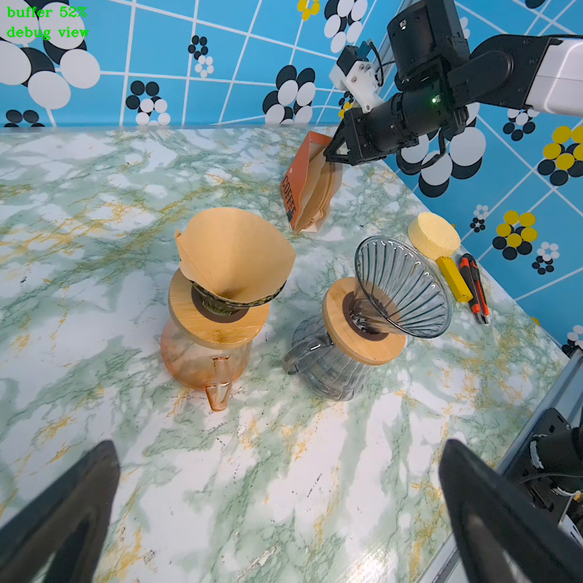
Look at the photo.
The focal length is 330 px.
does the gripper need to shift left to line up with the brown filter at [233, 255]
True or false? True.
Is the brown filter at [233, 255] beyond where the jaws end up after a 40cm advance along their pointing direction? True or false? False.
